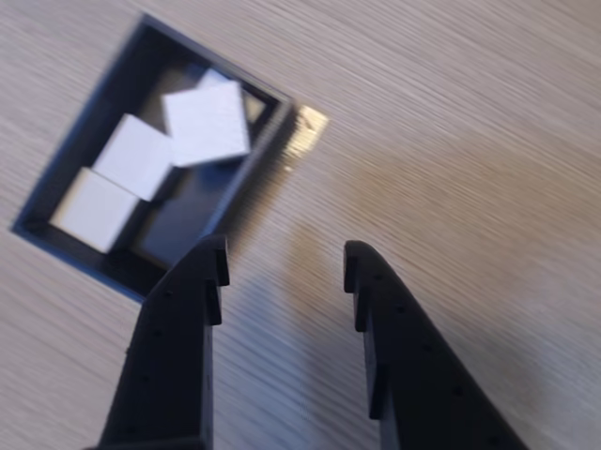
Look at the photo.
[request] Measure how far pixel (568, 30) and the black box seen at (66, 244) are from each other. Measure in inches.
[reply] 12.7 inches
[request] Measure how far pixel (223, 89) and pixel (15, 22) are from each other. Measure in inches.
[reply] 6.7 inches
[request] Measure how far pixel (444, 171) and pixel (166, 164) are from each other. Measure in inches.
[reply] 6.4 inches
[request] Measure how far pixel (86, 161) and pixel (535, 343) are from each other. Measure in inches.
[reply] 11.2 inches
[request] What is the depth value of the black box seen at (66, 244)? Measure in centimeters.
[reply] 18.4 centimeters
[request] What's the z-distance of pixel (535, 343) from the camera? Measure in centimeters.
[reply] 19.3 centimeters
